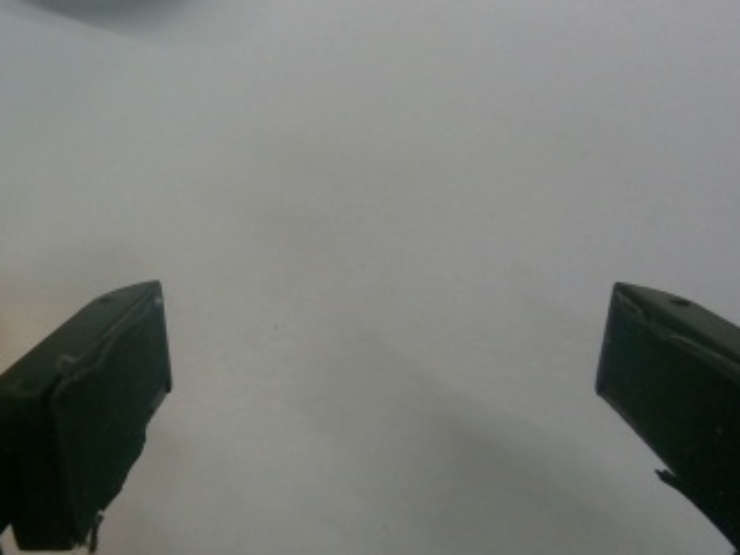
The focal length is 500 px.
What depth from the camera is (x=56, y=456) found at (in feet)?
0.19

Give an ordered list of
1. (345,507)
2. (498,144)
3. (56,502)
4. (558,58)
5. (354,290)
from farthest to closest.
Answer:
(558,58), (498,144), (354,290), (345,507), (56,502)

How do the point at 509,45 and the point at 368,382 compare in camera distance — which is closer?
the point at 368,382

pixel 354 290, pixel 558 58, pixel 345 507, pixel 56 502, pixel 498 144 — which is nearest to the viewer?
pixel 56 502

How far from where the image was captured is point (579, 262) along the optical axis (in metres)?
0.16

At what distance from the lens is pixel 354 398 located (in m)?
0.14

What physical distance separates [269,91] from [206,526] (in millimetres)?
155

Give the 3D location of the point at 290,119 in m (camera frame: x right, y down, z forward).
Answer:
(-0.031, -0.060, 0.190)

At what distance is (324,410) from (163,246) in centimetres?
7.6

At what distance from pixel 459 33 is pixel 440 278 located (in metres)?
0.12

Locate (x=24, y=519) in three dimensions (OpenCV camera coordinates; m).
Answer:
(-0.043, 0.030, 0.059)

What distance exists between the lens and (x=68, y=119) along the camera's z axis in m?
0.19

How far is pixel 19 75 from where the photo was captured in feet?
0.65

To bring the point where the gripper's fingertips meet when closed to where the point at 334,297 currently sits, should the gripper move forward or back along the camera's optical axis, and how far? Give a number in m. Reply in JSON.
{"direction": "forward", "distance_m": 0.041}

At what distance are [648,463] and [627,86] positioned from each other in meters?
0.14

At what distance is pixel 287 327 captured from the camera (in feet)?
0.49

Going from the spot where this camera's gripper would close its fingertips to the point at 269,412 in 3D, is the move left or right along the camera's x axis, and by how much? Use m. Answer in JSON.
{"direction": "left", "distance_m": 0.029}

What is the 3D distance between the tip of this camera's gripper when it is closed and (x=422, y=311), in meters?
0.04

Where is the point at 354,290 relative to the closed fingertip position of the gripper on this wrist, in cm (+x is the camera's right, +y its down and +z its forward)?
(-0.7, -0.3, 4.2)

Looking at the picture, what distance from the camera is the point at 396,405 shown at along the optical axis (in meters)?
0.14

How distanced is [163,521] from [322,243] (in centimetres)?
9.0

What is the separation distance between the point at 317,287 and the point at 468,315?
0.05 m

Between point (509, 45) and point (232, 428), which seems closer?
point (232, 428)

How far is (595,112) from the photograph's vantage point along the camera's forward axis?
0.20m

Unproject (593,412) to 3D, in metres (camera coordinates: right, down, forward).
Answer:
(0.060, 0.037, 0.139)

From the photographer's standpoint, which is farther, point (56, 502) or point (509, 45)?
point (509, 45)

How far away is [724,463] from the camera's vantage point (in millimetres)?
69
